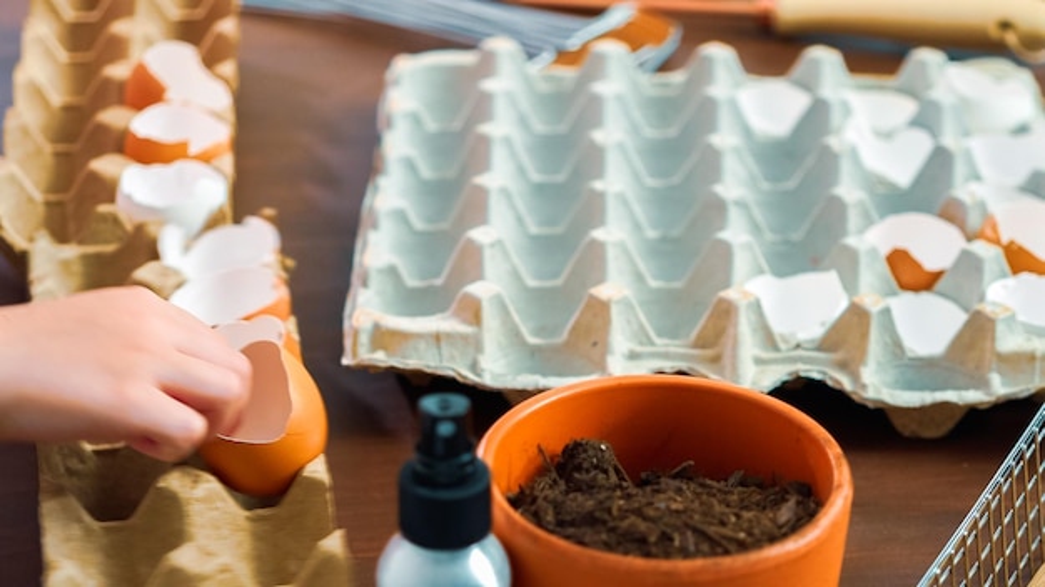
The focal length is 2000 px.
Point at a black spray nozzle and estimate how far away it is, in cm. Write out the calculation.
Position in the image: (444, 479)
Opposite edges: (444, 394), (444, 547)
Apparent size = 547 - 394 = 153 px
True size ≈ 3.9 cm
Distance from the camera = focal length · true size / apparent size = 2000 · 3.9 / 153 = 51.0 cm
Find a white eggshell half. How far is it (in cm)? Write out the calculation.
Position in the image: (172, 192)
Opposite edges: (117, 190), (227, 194)
Apparent size = √((227 - 117)² + (194 - 190)²) = 110 px
True size ≈ 4.3 cm
Distance from the camera = focal length · true size / apparent size = 2000 · 4.3 / 110 = 78.2 cm
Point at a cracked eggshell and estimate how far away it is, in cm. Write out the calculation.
Position in the image: (269, 417)
Opposite edges: (262, 496), (274, 322)
Apparent size = √((274 - 262)² + (496 - 322)²) = 174 px
True size ≈ 5.4 cm
Distance from the camera = focal length · true size / apparent size = 2000 · 5.4 / 174 = 62.1 cm
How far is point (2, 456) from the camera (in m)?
0.703
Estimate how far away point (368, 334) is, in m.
0.732
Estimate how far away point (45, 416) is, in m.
0.559
